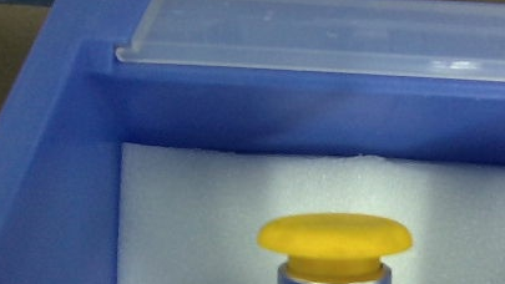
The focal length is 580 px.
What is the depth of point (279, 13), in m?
0.174
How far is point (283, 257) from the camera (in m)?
0.199
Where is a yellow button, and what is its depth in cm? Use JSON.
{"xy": [332, 247], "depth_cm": 14.4}
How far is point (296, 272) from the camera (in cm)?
14.8
